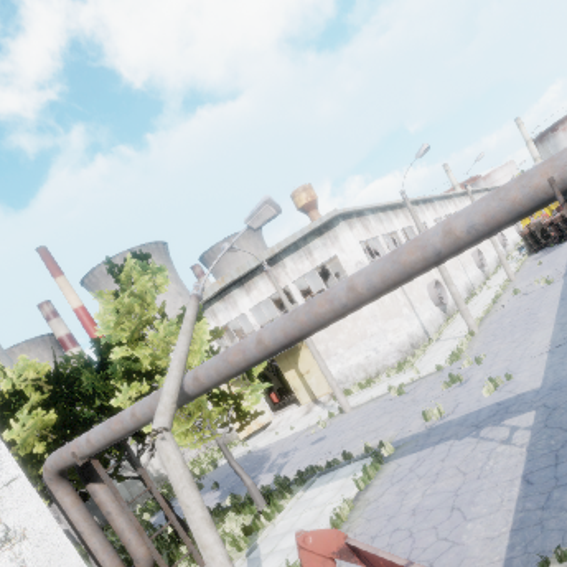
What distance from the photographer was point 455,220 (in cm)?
793

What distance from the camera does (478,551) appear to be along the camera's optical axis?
8353mm

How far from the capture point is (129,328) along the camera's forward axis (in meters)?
18.0

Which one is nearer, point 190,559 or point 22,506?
point 22,506

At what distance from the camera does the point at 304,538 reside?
198 inches

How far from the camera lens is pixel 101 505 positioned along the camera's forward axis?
15111 mm

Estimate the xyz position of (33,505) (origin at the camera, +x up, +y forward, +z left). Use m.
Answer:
(-5.56, 13.32, 6.10)

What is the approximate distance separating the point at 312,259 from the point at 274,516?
1948 centimetres

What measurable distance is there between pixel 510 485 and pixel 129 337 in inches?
478

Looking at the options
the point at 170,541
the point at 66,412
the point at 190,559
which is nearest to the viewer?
the point at 190,559

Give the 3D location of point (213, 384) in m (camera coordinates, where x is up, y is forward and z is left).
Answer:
(-2.14, 10.94, 1.39)

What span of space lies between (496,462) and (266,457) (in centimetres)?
1818

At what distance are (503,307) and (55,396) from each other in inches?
1006

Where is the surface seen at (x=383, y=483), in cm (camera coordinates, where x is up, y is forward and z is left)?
(-578, 1423, -286)

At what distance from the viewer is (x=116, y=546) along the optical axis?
25.5 m

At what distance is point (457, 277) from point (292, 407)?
19.7 meters

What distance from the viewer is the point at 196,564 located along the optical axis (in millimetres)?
15633

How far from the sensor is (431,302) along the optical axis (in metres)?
38.3

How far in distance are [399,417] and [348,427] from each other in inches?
157

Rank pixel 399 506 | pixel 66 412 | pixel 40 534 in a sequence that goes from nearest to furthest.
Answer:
pixel 399 506 < pixel 40 534 < pixel 66 412

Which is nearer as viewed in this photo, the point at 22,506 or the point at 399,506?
the point at 399,506

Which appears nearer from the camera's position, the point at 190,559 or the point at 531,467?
the point at 531,467

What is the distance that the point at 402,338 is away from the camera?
3173cm
